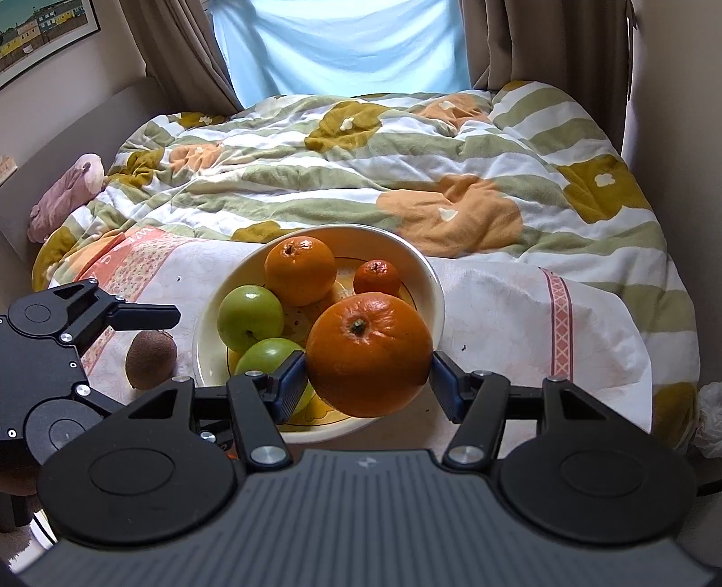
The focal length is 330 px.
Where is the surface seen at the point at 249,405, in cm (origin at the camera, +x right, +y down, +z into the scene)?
(-2.9, 3.2, 7.7)

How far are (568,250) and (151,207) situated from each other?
3.757 feet

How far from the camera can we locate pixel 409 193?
0.658 metres

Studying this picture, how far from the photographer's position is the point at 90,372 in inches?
11.10

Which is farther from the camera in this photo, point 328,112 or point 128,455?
point 328,112

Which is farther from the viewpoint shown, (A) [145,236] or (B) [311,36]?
(B) [311,36]

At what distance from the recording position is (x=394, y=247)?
0.277 meters

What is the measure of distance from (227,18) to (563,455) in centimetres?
182.2

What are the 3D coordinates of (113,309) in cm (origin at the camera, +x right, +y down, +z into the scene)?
(-15.6, 2.0, 16.6)

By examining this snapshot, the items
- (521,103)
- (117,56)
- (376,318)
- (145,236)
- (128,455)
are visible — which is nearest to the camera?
(128,455)

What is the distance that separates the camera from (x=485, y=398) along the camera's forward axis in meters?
0.081

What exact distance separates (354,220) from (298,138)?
1.536 feet

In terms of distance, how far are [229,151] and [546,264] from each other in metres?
0.978

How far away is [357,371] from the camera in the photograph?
11.5 centimetres

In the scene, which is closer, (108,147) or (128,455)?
(128,455)

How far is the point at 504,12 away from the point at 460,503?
3.710ft

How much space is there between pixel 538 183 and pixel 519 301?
44.2 centimetres

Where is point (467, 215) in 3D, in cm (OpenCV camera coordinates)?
(18.3, -11.2, 57.7)

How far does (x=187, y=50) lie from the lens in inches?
44.11

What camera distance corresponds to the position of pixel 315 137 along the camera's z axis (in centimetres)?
91.7

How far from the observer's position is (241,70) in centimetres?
136.4

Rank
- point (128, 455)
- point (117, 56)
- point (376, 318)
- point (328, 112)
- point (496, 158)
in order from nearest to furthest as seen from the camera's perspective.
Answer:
1. point (128, 455)
2. point (376, 318)
3. point (496, 158)
4. point (328, 112)
5. point (117, 56)

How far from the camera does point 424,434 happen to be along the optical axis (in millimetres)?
199
